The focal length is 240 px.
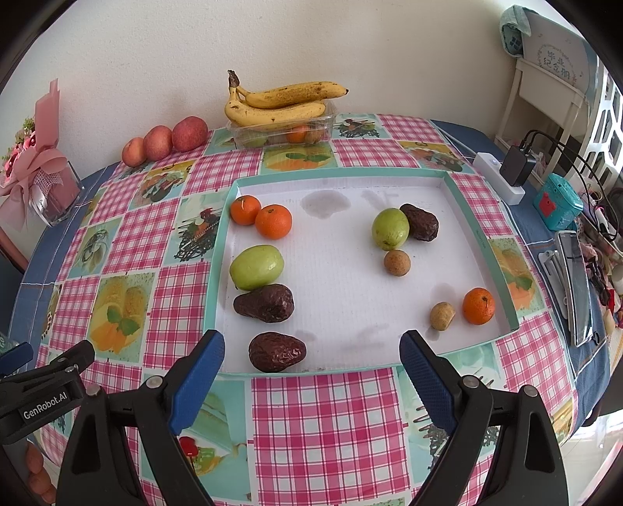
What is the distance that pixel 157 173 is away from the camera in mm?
365

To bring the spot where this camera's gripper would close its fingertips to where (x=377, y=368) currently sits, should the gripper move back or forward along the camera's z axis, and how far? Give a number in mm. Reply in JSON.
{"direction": "forward", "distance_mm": 43}

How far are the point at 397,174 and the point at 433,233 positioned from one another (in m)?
0.11

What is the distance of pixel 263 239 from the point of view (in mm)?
260

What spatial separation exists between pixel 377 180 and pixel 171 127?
0.49 m

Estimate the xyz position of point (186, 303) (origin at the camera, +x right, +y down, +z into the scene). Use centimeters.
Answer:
(-13.1, 3.8, 22.8)

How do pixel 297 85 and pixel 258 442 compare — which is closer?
pixel 258 442

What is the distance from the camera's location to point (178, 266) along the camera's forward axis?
0.830 feet

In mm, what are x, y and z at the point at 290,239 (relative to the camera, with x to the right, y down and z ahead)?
(-22, -30, 259)

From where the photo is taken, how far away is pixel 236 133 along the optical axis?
12.96 inches

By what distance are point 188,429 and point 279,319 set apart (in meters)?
0.14

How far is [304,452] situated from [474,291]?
0.686 ft

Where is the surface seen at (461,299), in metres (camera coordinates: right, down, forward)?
(0.156, 0.033, 0.211)

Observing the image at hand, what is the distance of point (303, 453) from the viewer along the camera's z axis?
14.8 centimetres

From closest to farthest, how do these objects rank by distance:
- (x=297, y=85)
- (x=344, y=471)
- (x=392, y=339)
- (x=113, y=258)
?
(x=344, y=471)
(x=392, y=339)
(x=113, y=258)
(x=297, y=85)

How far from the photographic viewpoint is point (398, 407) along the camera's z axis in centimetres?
16.5

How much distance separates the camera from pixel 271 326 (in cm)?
20.9

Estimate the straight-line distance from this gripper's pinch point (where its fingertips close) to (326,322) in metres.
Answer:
0.08

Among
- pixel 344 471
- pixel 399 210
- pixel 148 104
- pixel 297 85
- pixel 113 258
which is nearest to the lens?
pixel 344 471

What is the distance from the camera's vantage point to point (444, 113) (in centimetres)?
44.0

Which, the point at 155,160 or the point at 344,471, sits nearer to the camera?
the point at 344,471

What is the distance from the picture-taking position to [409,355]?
95 mm

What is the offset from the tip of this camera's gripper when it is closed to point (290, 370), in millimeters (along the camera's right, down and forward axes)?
(-18, 50, 59)

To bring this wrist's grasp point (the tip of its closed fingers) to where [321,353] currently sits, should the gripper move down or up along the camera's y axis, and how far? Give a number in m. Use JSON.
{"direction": "down", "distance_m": 0.037}

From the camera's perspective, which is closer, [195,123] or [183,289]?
[183,289]

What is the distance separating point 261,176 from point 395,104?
397 millimetres

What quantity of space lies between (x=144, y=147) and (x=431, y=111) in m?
0.67
